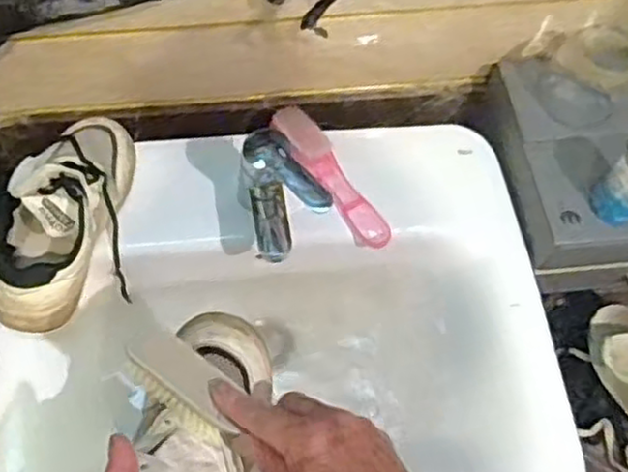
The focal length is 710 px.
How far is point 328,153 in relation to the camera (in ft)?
2.591

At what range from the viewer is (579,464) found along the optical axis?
691mm

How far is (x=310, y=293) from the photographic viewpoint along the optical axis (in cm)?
79.0

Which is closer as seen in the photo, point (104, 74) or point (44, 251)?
point (44, 251)

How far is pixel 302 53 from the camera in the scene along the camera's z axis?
776mm

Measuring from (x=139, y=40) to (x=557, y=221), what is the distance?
0.480 m

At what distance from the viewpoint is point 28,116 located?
0.799 meters

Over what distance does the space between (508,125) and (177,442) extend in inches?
20.39

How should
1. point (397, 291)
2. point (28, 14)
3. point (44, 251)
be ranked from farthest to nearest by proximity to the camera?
point (397, 291), point (44, 251), point (28, 14)

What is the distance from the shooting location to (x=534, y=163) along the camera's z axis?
0.777 m

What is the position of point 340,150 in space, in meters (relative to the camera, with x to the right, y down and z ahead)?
(0.028, -0.095, 0.815)

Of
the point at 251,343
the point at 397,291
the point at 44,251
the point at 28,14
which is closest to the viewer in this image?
the point at 251,343

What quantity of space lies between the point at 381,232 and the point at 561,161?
20.3cm

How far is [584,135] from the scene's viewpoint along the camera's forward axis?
797 millimetres

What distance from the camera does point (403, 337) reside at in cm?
79.7

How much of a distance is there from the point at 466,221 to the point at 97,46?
44.3cm

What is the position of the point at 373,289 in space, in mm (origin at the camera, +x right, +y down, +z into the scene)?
(64, 59, 786)

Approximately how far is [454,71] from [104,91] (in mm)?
411

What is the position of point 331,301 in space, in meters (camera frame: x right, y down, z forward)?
(0.018, 0.073, 0.793)

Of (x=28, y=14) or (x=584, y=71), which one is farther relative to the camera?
(x=584, y=71)

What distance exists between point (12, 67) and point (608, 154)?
2.157 ft

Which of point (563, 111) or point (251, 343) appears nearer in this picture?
point (251, 343)

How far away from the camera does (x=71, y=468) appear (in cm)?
65.7
